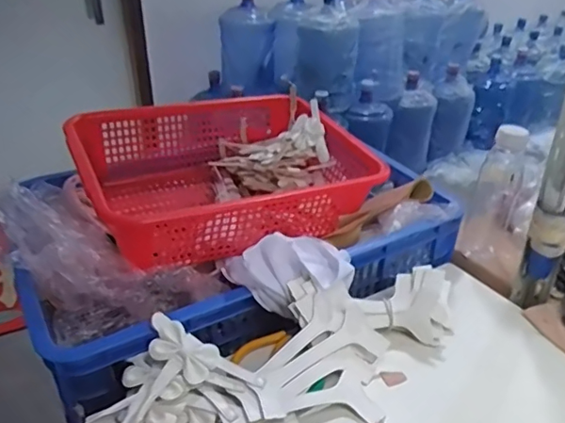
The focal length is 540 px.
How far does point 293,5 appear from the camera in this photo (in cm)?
222.7

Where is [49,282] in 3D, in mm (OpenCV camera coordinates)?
(-280, 85, 641)

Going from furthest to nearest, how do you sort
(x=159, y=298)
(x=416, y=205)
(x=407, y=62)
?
(x=407, y=62) > (x=416, y=205) > (x=159, y=298)

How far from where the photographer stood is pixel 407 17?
2.202 metres

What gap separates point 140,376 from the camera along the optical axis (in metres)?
0.544

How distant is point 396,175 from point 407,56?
155.5 centimetres

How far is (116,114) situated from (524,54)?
236.0 cm

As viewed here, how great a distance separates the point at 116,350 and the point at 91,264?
11.4 cm

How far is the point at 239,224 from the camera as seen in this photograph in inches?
27.53

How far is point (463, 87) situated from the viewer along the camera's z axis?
2.470 m

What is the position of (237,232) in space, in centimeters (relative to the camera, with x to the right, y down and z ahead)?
(-5.9, 2.8, 71.1)

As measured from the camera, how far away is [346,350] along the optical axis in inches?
23.41

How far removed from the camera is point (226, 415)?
52.9 cm

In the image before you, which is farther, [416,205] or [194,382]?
[416,205]

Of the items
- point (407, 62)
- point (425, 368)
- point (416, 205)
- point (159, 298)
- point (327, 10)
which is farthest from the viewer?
point (407, 62)

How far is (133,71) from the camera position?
107.95 inches

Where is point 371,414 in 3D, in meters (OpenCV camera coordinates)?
(0.091, 0.208, 0.547)

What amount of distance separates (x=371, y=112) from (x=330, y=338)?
5.878 ft

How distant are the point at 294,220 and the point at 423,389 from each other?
0.287 metres

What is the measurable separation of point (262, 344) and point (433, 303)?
20.8 centimetres

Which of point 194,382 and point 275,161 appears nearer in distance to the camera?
point 194,382

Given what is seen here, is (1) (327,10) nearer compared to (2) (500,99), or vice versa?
(1) (327,10)

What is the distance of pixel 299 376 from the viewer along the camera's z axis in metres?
0.567
